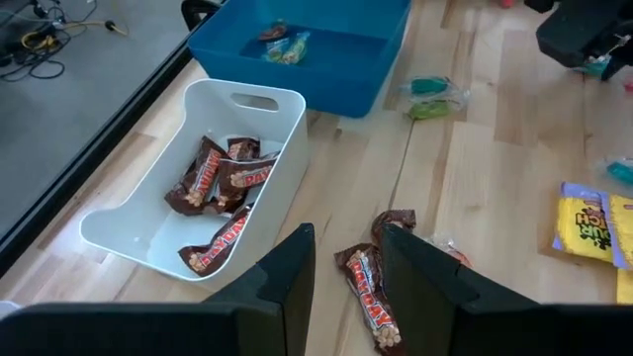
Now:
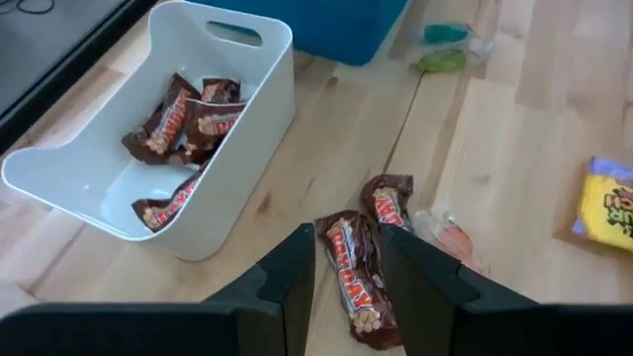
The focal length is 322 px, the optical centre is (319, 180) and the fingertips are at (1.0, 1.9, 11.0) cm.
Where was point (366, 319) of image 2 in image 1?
[387, 335]
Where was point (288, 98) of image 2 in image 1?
[304, 151]
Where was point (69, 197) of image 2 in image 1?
[125, 248]
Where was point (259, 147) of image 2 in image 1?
[283, 195]
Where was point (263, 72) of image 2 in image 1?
[284, 132]
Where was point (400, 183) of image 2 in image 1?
[404, 217]
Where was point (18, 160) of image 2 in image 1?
[91, 219]
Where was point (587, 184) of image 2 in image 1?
[560, 206]
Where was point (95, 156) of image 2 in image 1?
[141, 212]
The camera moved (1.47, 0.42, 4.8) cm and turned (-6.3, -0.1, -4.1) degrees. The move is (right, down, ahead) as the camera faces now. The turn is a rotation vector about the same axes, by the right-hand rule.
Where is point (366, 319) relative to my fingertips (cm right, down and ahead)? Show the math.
Match in image 1: (387, 335)
Lens distortion: small
Without the rotation = (387, 335) rotated by (6.3, 0.1, 4.1) degrees = (375, 298)
Parallax in y = 298 − 319 = -21 px
Pixels from centre = 298 − 180 = 118 px
Depth = (focal length × move down − pixels from centre × move ahead) ÷ parallax = (322 × 0.42 − 118 × 4.8) ÷ (-21) = (135.24 − 566.4) ÷ (-21) = -431.16 ÷ (-21) = 20.5 cm
Right of the camera = (x − centre x) × depth ÷ focal length = (366 − 319) × 20.5 ÷ 322 = 3.0 cm
Down from the camera = (y − centre y) × depth ÷ focal length = (319 − 180) × 20.5 ÷ 322 = 8.8 cm
Offset = (right, down, depth) − fingertips = (3.0, 8.8, 20.5) − (1.0, 1.9, 11.0) = (2.0, 6.9, 9.5) cm
If I closed now, would that point be between the fingertips? no
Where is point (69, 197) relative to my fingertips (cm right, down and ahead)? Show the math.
Match in image 1: (125, 248)
Lens distortion: small
Without the rotation = (125, 248) rotated by (6.3, 0.1, 4.1) degrees = (126, 198)
Parallax in x = 126 − 69 = 57 px
Pixels from centre = 126 − 319 = -193 px
Depth = (focal length × move right − pixels from centre × move ahead) ÷ parallax = (322 × 1.47 − (-193) × 4.8) ÷ 57 = (473.34 − (-926.4)) ÷ 57 = 1399.74 ÷ 57 = 24.6 cm
Right of the camera ≈ -19.4 cm
Down from the camera ≈ 1.3 cm
Offset = (right, down, depth) − fingertips = (-19.4, 1.3, 24.6) − (1.0, 1.9, 11.0) = (-20.4, -0.6, 13.6) cm
If I closed now, would that point be between the fingertips? no
